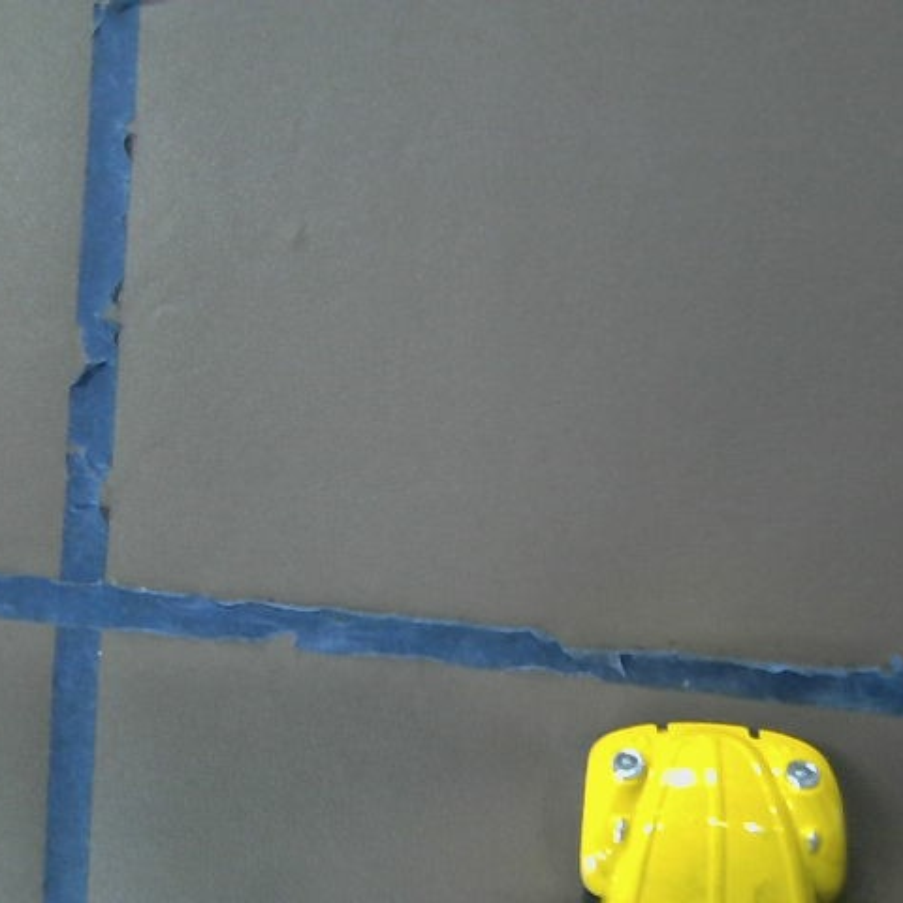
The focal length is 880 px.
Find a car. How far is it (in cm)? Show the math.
Pixel: (702, 813)
Endpoints: (584, 812), (841, 812)
Apparent size = 841 − 584 = 257 px
Actual size ≈ 4.6 cm
Distance from the camera = focal length × actual size ÷ apparent size = 880 × 4.6 ÷ 257 = 15.8 cm
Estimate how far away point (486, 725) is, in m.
0.179
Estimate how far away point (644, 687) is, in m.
0.176
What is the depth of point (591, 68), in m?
0.174
